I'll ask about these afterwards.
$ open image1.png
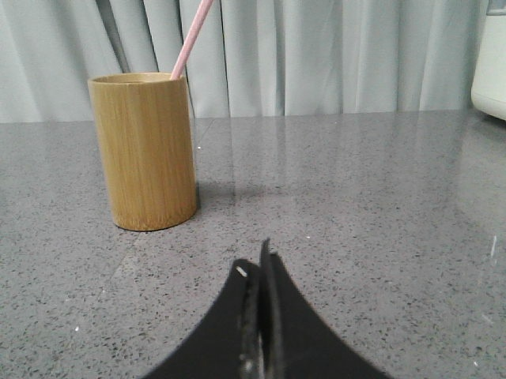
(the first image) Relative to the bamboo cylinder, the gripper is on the right.
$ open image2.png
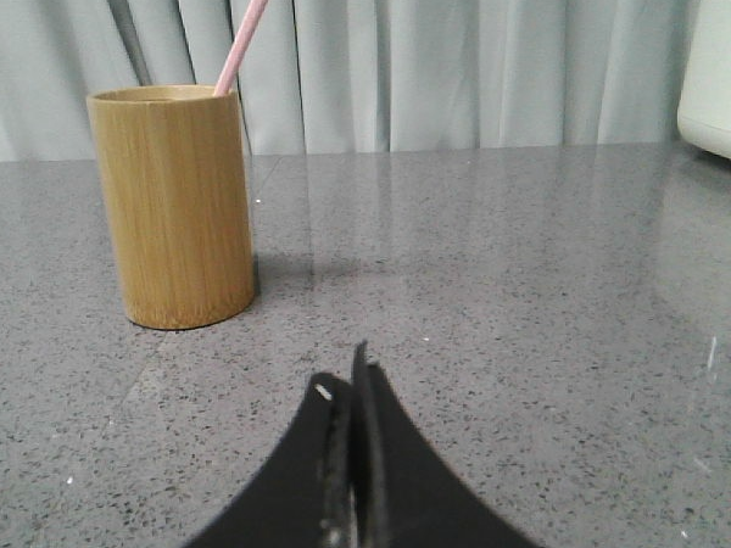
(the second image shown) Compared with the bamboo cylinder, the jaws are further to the right in the image.
